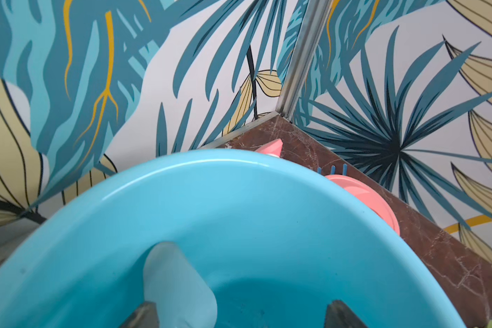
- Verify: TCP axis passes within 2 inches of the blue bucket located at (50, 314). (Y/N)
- N
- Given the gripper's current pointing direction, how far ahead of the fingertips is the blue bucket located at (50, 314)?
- Estimated 8 millimeters.
